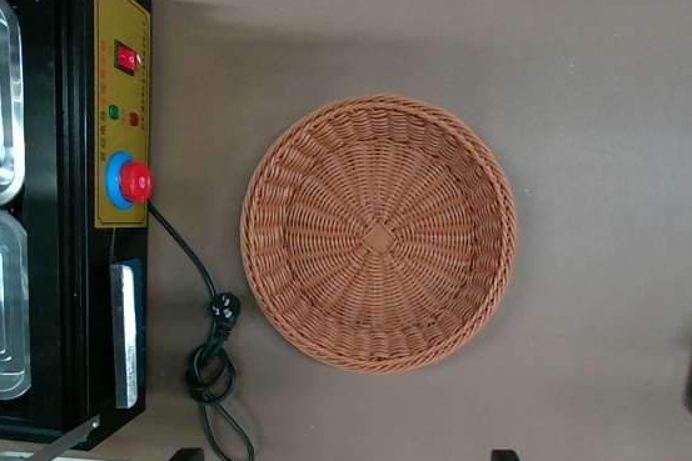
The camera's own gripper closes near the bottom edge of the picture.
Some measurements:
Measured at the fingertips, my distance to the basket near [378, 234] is 16.1 in.
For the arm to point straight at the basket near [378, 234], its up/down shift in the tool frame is 2.5 in up.
